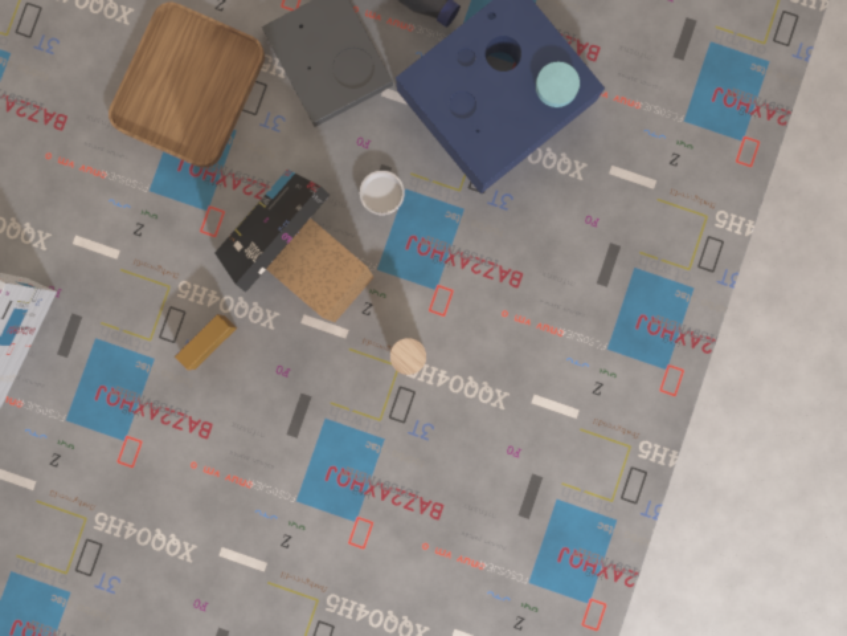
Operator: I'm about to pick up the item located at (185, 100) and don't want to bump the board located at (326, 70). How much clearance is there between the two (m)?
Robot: 0.01 m
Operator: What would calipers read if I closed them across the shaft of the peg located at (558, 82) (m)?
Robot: 0.05 m
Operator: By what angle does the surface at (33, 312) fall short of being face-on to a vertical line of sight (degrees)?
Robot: 90 degrees
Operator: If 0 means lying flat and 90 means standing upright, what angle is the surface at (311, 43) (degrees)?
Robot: 0 degrees
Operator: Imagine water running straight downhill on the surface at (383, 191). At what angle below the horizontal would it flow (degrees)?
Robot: 0 degrees
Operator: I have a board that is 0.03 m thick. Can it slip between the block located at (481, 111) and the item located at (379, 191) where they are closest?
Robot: yes
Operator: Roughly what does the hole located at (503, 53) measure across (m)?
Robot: 0.04 m
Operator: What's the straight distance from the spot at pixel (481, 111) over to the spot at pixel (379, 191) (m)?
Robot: 0.15 m
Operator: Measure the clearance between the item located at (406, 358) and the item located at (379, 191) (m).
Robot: 0.15 m
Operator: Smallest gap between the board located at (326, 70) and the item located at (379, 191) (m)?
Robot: 0.09 m
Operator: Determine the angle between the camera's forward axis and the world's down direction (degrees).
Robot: 3 degrees
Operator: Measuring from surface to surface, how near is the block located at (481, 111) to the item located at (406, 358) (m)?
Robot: 0.19 m
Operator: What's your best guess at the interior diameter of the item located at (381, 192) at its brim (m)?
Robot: 0.05 m
